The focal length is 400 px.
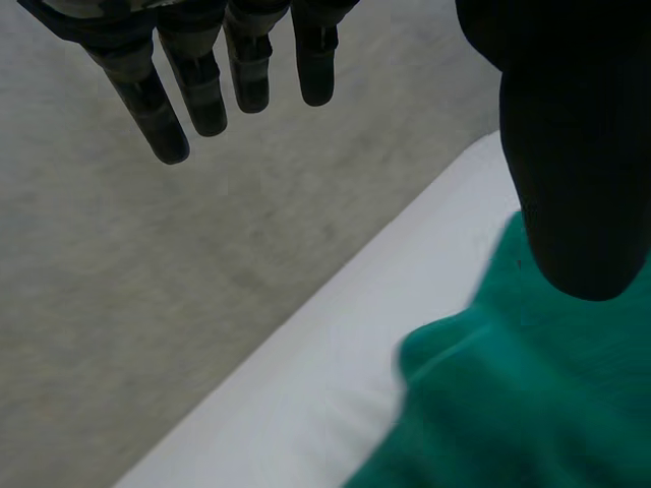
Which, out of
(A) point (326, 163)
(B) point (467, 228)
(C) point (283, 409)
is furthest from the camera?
(A) point (326, 163)

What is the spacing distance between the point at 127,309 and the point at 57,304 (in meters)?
0.09

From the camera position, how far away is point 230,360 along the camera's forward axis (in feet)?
2.20

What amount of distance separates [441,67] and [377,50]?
172 mm

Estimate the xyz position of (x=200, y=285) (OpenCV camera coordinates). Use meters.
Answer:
(-0.209, 0.063, 0.665)

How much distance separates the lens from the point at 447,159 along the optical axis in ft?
2.96

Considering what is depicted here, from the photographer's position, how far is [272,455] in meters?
0.36

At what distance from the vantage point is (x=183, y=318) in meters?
0.65

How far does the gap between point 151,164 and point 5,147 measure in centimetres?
19.4

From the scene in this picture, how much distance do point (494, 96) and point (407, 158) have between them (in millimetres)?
331

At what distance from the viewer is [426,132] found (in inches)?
34.94

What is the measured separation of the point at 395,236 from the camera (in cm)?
70.6

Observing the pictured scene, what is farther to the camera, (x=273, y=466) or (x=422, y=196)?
(x=422, y=196)

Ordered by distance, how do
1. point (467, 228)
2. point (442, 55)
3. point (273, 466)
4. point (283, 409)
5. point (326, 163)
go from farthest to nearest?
point (442, 55)
point (326, 163)
point (467, 228)
point (283, 409)
point (273, 466)

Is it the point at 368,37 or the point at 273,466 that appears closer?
the point at 273,466

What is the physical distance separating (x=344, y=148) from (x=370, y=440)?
611mm

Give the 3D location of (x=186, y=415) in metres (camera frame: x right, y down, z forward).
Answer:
(-0.224, 0.269, 0.635)

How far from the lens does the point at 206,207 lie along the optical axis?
2.232 ft

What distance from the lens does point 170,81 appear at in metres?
0.67

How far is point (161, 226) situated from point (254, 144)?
21.9cm

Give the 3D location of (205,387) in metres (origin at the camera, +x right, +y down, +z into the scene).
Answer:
(-0.197, 0.230, 0.651)

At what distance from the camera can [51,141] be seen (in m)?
0.60

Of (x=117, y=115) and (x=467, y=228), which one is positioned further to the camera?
(x=117, y=115)
